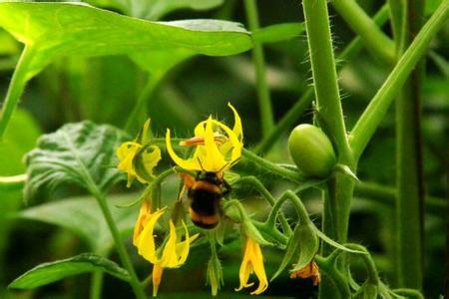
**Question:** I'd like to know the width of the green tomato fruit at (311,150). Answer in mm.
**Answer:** Around 12 mm.

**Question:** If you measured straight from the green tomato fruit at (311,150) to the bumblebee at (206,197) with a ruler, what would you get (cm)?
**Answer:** Around 3.5 cm.

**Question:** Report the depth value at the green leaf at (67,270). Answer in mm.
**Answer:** Around 494 mm.

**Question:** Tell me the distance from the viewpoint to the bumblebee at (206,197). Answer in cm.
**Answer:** Around 40.6 cm.

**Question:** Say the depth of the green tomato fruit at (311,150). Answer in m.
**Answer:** Around 0.408 m.

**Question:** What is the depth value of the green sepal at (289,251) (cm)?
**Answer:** Around 40.2 cm.

